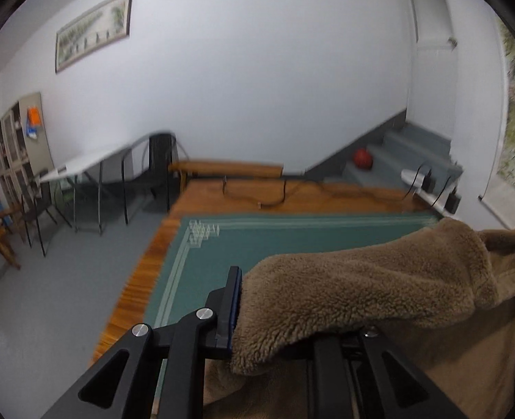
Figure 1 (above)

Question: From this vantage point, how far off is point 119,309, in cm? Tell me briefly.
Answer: From the lens, point 119,309 is about 28.8 centimeters away.

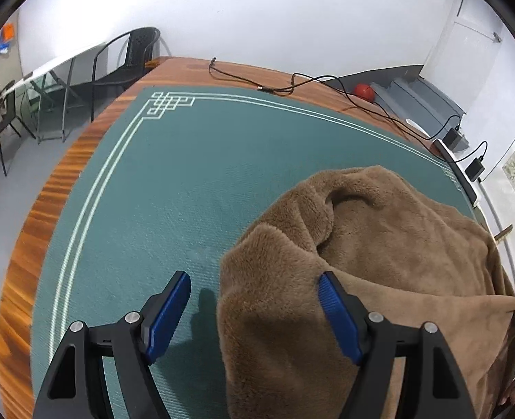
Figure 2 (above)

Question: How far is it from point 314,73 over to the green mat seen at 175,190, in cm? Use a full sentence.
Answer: The segment joining point 314,73 and the green mat seen at 175,190 has a length of 181.8 centimeters.

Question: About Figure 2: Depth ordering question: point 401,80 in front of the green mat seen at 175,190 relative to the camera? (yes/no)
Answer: no

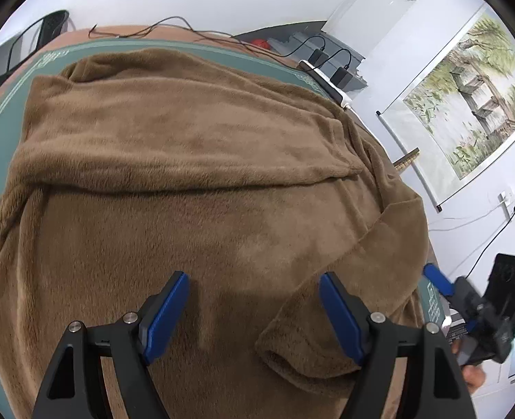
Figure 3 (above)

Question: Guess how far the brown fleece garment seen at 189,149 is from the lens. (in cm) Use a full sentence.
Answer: The scene depth at the brown fleece garment seen at 189,149 is 17.1 centimeters.

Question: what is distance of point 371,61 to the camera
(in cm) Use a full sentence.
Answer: Relative to the camera, point 371,61 sits at a depth of 119.7 centimeters.

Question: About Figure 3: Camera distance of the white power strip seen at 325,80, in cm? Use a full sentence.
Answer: The distance from the camera to the white power strip seen at 325,80 is 56.7 centimeters.

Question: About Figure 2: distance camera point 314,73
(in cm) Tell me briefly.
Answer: Point 314,73 is at a depth of 148.3 centimeters.

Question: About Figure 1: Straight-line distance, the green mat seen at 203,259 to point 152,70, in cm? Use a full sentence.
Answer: Point 152,70 lies at a distance from the green mat seen at 203,259 of about 196.3 centimeters.

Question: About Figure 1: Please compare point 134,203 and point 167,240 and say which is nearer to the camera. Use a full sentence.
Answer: Measured from the camera, the closer of point 134,203 and point 167,240 is point 167,240.

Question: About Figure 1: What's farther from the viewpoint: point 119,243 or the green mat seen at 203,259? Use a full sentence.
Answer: Given point 119,243 and the green mat seen at 203,259, the farther one from the lens is point 119,243.

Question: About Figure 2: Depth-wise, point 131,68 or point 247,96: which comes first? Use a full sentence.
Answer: Weighing point 131,68 against point 247,96 for camera distance, the nearer is point 247,96.

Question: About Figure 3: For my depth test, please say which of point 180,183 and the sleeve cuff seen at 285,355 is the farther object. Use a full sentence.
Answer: Out of point 180,183 and the sleeve cuff seen at 285,355, the one further from the camera is point 180,183.

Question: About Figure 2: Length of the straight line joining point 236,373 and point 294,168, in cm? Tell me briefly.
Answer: The 3D distance between point 236,373 and point 294,168 comes to 19.9 centimeters.

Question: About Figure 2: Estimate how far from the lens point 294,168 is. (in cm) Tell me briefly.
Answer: From the lens, point 294,168 is about 22.7 centimeters away.

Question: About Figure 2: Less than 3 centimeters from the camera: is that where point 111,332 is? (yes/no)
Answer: no

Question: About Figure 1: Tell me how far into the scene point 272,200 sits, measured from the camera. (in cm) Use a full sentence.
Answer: The distance between the camera and point 272,200 comes out to 59.7 centimeters.

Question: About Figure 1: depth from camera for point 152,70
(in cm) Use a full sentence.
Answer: Relative to the camera, point 152,70 sits at a depth of 147.3 centimeters.

